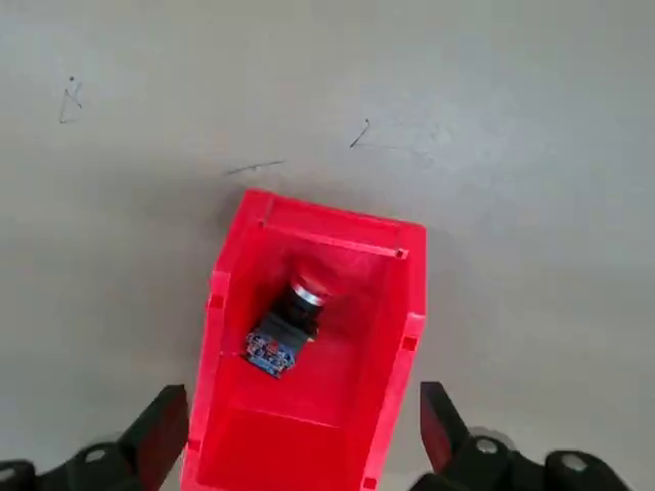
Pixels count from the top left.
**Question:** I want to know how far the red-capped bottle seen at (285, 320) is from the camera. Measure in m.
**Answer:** 0.259

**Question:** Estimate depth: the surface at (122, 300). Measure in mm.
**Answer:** 287

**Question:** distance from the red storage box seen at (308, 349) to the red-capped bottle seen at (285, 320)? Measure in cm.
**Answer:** 3.9

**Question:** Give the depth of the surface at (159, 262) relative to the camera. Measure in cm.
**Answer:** 28.0

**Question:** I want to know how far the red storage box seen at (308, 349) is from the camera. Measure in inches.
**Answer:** 11.2

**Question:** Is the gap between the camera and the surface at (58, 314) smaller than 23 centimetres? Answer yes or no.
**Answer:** no

